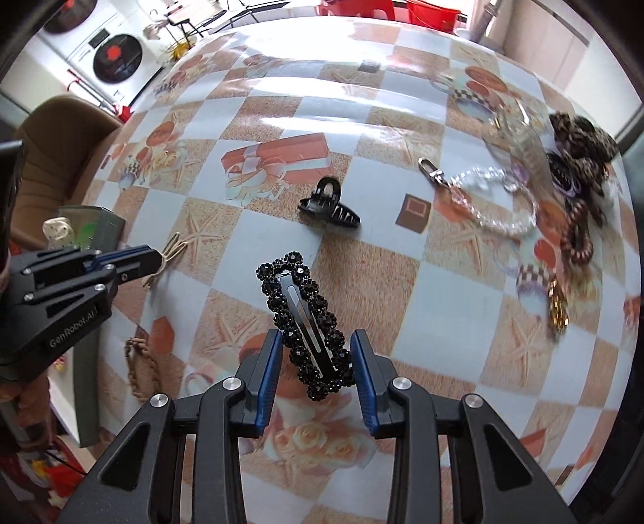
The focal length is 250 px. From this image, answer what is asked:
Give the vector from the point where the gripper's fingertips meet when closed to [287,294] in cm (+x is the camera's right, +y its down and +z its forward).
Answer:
(-1.6, -2.6, 0.2)

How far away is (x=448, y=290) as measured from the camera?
0.14m

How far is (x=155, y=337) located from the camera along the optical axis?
176 mm

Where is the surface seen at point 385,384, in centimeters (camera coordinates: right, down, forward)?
(2.3, 3.6, 7.3)

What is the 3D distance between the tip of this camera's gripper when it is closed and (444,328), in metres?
0.08

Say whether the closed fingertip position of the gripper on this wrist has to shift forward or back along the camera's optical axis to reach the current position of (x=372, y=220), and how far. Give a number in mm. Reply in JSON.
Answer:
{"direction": "forward", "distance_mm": 31}

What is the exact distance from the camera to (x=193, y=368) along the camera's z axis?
16.5 centimetres

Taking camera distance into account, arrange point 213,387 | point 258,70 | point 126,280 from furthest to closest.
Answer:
point 258,70 → point 126,280 → point 213,387

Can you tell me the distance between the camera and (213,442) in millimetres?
47

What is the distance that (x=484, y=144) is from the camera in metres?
0.15

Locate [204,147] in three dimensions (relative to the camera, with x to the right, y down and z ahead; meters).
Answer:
(-0.111, -0.127, 0.205)

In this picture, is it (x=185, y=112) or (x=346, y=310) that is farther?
(x=185, y=112)

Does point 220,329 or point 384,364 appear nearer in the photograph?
point 384,364

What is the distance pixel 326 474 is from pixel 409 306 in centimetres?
13.2

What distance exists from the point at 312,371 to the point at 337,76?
26.3 centimetres

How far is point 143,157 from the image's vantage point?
228 mm

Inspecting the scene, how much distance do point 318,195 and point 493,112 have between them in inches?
8.03

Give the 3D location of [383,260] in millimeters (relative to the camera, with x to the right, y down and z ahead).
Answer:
(44, -9, 154)

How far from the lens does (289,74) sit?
20.5 centimetres

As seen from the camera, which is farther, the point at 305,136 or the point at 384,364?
the point at 305,136

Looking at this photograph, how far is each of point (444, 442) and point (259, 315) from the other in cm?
15.6

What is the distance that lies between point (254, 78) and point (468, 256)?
0.29m

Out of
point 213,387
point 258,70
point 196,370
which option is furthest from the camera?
point 258,70

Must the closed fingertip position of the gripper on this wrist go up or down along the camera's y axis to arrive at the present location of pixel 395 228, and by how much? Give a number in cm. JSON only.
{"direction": "up", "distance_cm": 6.7}

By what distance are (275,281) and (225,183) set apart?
11.2cm

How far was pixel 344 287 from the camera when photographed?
15.6cm

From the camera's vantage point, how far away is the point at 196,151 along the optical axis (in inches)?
8.14
